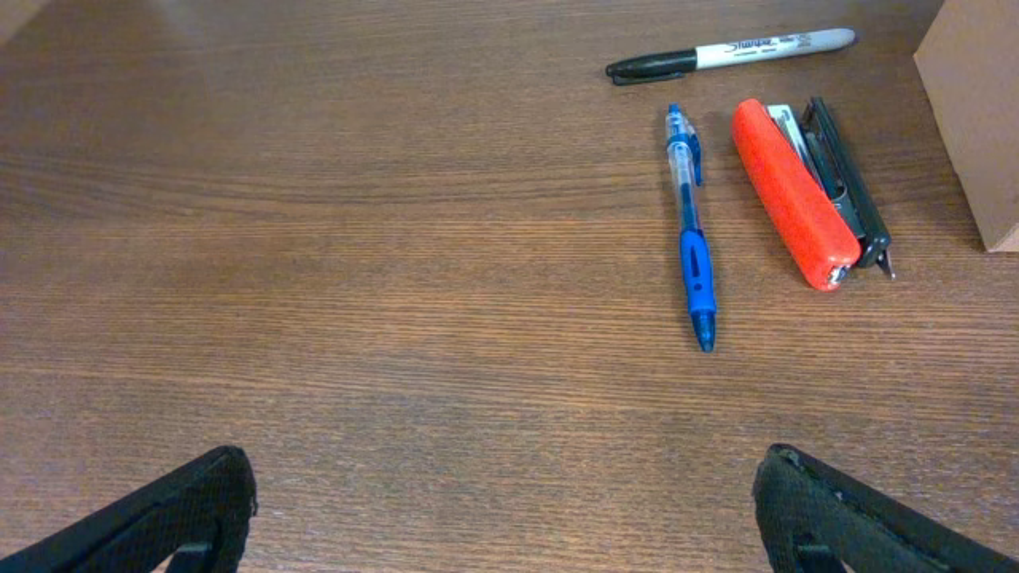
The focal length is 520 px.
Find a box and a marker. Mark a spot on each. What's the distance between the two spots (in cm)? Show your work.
Box: pixel (967, 62), depth ~ 23.5 cm
Marker: pixel (659, 66), depth ~ 29.6 cm
Difference in the image plane ~ 12.6 cm
Depth difference = 29.6 - 23.5 = 6.1 cm
Distance = sqrt(difference in the image plane**2 + depth difference**2) = sqrt(12.6**2 + 6.1**2) = 14.0 cm
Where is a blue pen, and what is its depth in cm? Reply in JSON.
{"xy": [685, 144], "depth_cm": 25.9}
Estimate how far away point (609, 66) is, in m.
0.303
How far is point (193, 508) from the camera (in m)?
0.078
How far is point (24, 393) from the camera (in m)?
0.251
